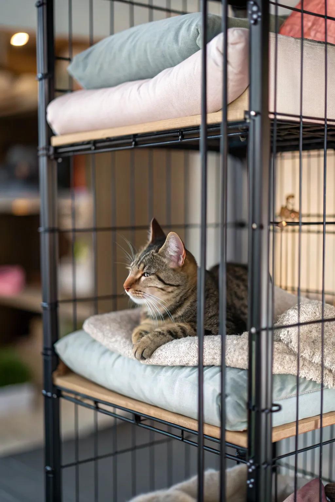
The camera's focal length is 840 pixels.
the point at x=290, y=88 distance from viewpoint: 144 cm
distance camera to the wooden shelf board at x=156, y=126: 160 cm
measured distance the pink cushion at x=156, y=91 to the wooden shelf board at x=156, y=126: 7 cm
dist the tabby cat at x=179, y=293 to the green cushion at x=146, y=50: 49 cm
